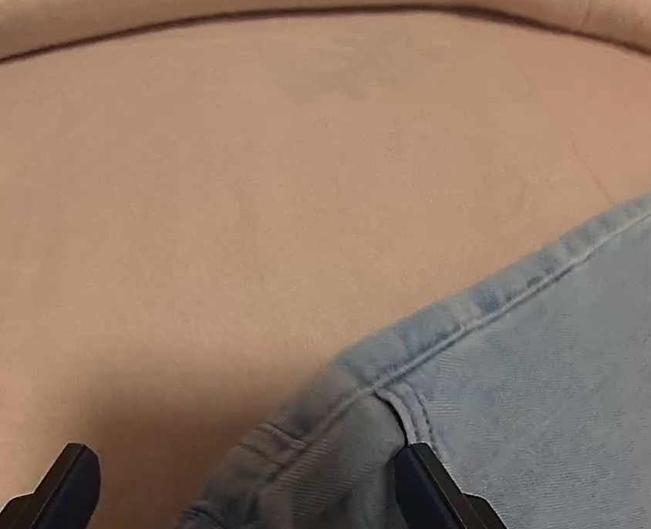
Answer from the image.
How much extra depth does the surface at (x=605, y=24) have over the surface at (x=372, y=414)?
A: 167 mm B: 307 mm
Answer: A
What distance separates the surface at (x=141, y=299) from the surface at (x=32, y=419)?
A: 79 mm B: 52 mm
Answer: B
farther from camera: the surface at (x=446, y=137) or the surface at (x=342, y=199)?
A: the surface at (x=446, y=137) B: the surface at (x=342, y=199)
Answer: A
In this picture, how far from the camera is the surface at (x=32, y=419)?
A: 117 mm B: 279 mm C: 431 mm D: 180 mm
Answer: A
